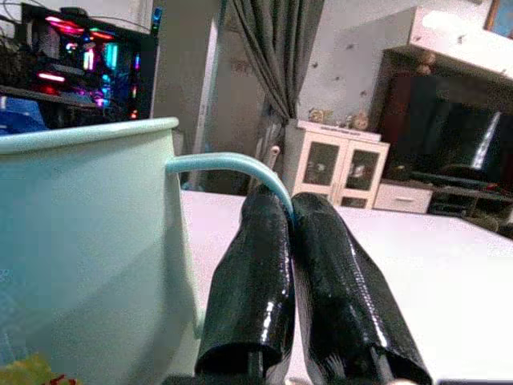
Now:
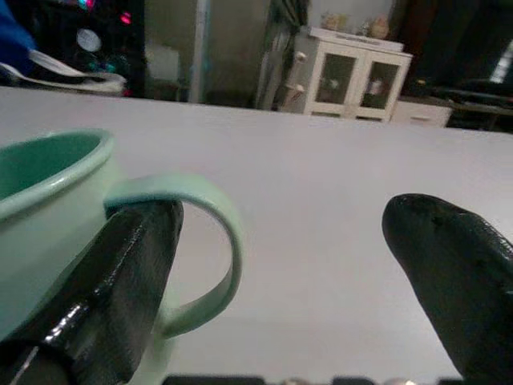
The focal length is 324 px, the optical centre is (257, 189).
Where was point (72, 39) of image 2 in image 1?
hidden
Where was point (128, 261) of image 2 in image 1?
on the gripper
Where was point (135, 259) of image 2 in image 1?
on the gripper
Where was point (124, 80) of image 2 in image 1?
hidden
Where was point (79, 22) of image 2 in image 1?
[96, 120]
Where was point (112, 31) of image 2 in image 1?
hidden
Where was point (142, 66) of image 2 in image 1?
hidden
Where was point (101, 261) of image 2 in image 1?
on the gripper
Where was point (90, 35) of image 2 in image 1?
hidden
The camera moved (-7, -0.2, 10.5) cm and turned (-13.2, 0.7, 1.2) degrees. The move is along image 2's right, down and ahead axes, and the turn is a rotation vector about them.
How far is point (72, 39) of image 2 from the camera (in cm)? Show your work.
Same point in image 1: hidden, so can't triangulate
Estimated depth ~ 77.4 cm
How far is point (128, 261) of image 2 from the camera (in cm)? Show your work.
Same point in image 1: it moves with the camera, so can't triangulate
Estimated depth ~ 6.5 cm
